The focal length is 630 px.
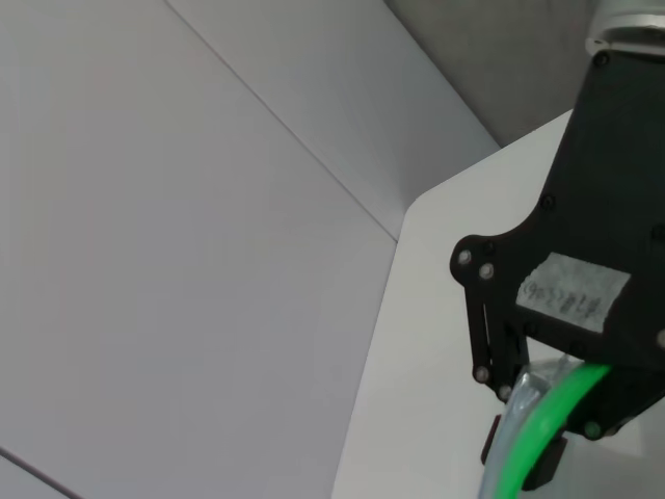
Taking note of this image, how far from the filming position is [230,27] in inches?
24.53

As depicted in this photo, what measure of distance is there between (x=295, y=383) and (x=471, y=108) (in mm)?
627

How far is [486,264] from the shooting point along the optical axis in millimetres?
190

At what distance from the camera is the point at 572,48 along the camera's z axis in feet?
2.902

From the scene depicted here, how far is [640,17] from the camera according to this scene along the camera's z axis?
6.44 inches

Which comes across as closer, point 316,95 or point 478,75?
point 316,95

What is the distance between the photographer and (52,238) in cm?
40.4

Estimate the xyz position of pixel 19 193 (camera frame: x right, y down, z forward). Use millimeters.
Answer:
(-191, -37, 400)

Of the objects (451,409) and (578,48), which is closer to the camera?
(451,409)

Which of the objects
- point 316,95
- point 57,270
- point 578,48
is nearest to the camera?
point 57,270

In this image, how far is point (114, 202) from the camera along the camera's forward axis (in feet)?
1.472

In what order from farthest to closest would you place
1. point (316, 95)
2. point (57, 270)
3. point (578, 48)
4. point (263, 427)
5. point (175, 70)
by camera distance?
point (578, 48) → point (316, 95) → point (175, 70) → point (263, 427) → point (57, 270)

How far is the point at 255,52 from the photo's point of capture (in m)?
0.637

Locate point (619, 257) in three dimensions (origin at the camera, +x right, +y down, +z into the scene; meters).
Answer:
(0.078, 0.001, 0.170)

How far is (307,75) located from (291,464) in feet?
1.352

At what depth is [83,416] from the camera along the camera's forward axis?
375mm

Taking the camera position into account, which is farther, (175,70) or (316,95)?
(316,95)

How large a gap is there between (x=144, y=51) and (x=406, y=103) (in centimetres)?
40.0

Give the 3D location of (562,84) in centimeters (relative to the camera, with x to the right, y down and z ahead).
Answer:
(34.4, -24.3, 92.6)

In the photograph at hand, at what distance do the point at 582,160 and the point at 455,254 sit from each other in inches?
1.76

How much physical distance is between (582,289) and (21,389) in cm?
30.7

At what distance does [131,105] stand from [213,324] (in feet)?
0.600

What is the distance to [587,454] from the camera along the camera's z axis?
340 millimetres
